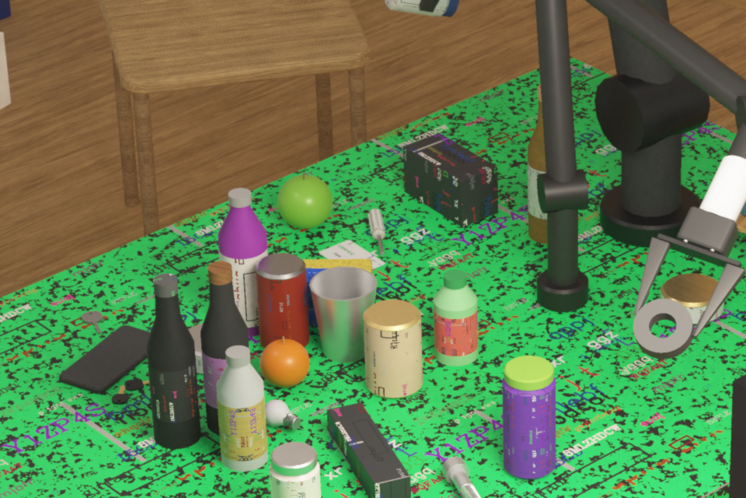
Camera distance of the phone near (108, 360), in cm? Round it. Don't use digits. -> Three hundred ninety-two centimetres
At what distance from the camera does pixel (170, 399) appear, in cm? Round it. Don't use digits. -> Three hundred seventy-two centimetres
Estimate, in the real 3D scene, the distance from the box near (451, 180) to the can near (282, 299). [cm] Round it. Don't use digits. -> Forty-two centimetres
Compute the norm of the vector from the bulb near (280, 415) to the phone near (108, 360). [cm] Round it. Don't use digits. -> Twenty-nine centimetres
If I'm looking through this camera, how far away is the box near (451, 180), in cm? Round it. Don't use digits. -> Four hundred twenty centimetres
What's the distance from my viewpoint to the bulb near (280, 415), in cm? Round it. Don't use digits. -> Three hundred seventy-seven centimetres
